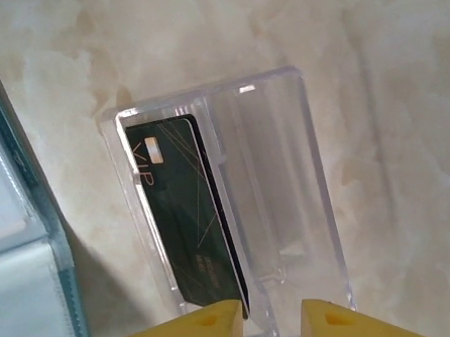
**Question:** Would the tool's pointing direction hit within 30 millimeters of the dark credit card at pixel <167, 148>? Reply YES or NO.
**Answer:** NO

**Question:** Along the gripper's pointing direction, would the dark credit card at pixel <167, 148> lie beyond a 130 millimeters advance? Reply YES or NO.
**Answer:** NO

